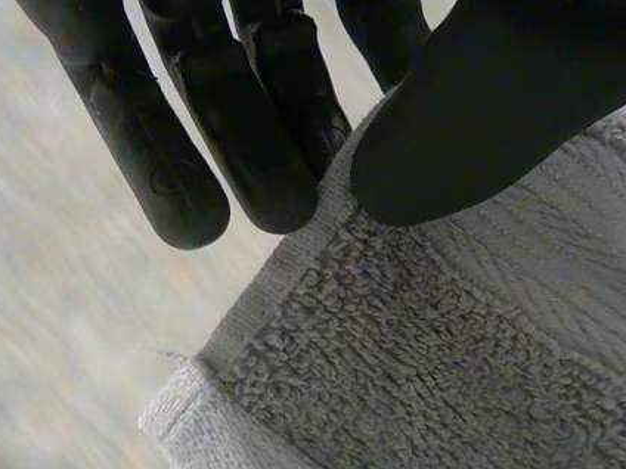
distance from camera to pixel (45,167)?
54.8 centimetres
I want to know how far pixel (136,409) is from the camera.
59.1 centimetres
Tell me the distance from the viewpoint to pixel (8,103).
53.5 centimetres
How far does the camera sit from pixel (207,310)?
59.8 centimetres
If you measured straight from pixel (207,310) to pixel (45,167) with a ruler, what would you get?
20.4 centimetres
